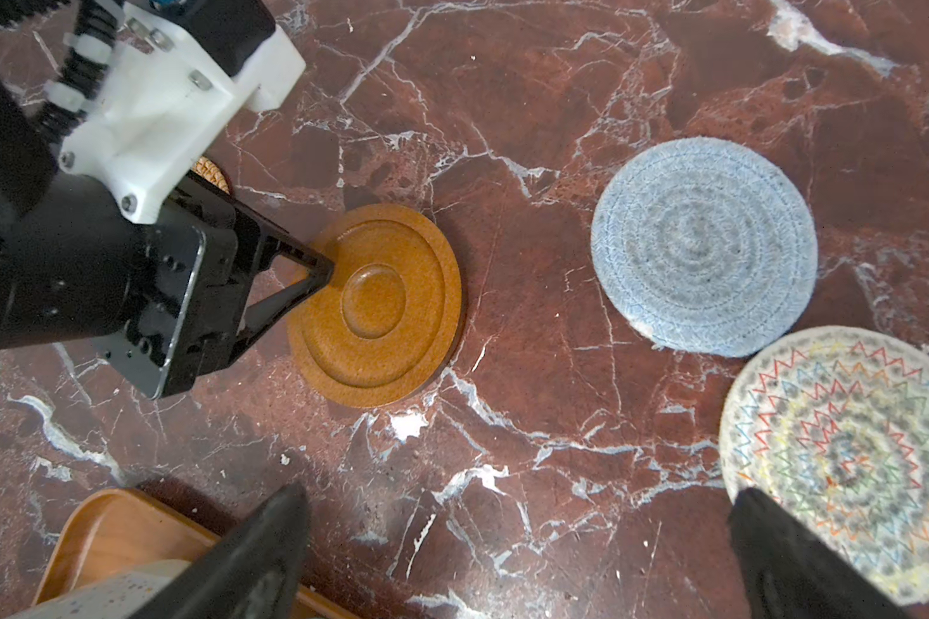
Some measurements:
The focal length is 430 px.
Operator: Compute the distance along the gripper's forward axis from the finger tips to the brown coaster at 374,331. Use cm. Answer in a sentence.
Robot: The brown coaster at 374,331 is 14.2 cm ahead.
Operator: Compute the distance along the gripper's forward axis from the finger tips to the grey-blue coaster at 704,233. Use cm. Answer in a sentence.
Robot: The grey-blue coaster at 704,233 is 13.8 cm ahead.
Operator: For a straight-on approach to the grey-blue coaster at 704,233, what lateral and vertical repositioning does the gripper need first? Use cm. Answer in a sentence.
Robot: Shift 10.0 cm to the right and 0.1 cm up.
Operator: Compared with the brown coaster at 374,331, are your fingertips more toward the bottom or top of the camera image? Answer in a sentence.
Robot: The fingertips are nearer the bottom of the camera image than the brown coaster at 374,331.
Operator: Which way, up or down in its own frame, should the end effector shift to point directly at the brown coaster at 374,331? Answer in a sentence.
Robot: For pointing at the brown coaster at 374,331, the required vertical shift in the gripper frame is down.
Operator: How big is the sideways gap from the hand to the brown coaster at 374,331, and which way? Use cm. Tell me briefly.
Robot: 7.6 cm to the left, approximately.
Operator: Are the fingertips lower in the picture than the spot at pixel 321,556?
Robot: No.
